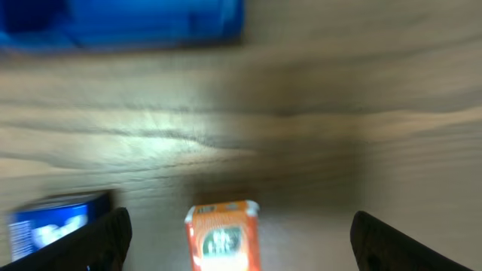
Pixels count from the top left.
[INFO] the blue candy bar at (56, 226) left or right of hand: left
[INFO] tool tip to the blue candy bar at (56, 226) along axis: 13 millimeters
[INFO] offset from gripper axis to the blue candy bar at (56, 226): 92 millimeters left; 21 millimeters down
